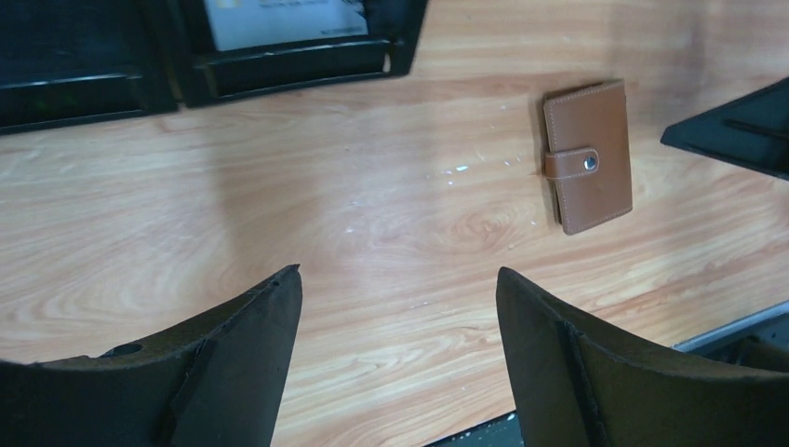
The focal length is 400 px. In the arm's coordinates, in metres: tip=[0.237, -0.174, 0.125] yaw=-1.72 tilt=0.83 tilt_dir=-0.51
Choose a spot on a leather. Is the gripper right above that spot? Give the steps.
Leather: pixel (587, 112)
Spot straight below the gripper: (332, 231)
Gap right in the image ≈ 0.186 m
Gap up in the image ≈ 0.085 m
Image right, in the arm's axes = (cos(yaw), sin(yaw)) = (cos(-1.72), sin(-1.72)) = (-0.149, -0.989)
Image up, in the arm's axes = (-sin(yaw), cos(yaw)) = (0.989, -0.149)
Move = gap right · image right + gap up · image up = 0.186 · (-0.149, -0.989) + 0.085 · (0.989, -0.149) = (0.056, -0.197) m
Goal = tip + move = (0.237, -0.174) + (0.056, -0.197) = (0.293, -0.371) m
Distance to move = √(0.056² + (-0.197)²) = 0.205 m
Lined up (within 0.02 m)? 0.205 ≥ 0.02, so no
